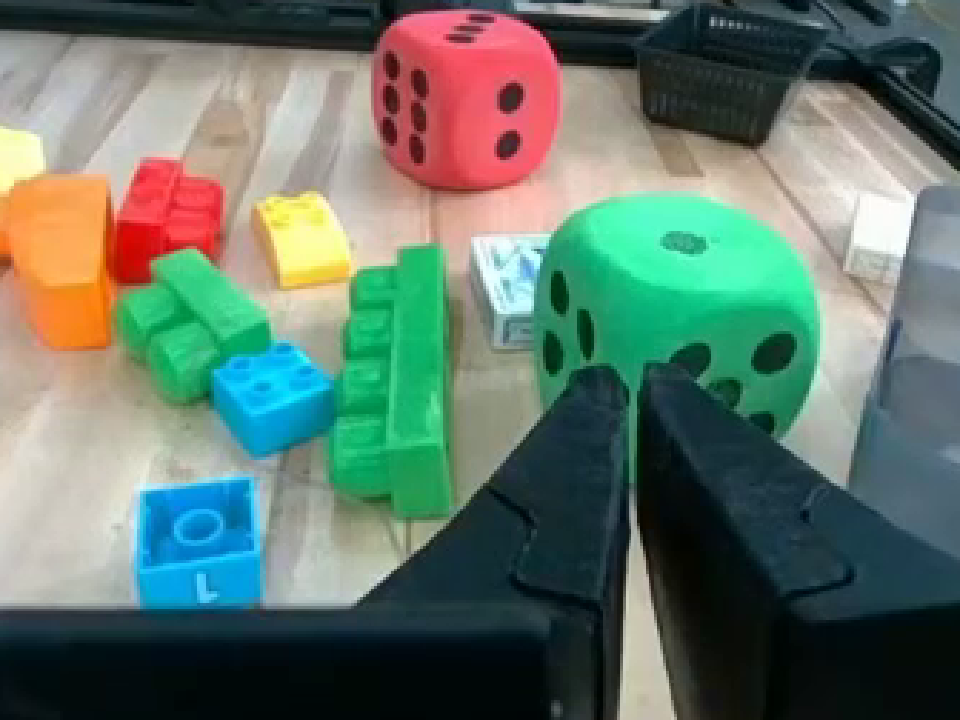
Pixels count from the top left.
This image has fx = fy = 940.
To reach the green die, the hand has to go right.
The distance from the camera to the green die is 29.5 centimetres.
